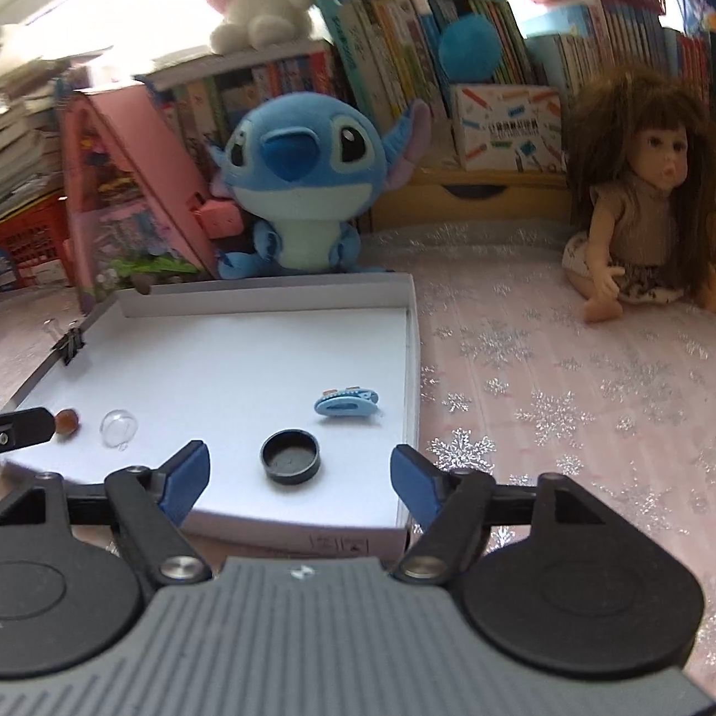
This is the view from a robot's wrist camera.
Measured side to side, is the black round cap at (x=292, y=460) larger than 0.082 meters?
No.

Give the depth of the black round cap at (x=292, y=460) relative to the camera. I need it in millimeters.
Around 231 millimeters.

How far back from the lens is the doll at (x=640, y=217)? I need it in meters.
Around 0.275 meters.

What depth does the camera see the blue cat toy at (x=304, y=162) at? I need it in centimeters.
Around 30.7 centimeters.

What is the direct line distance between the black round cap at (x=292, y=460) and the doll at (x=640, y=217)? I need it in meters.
Around 0.372 meters.

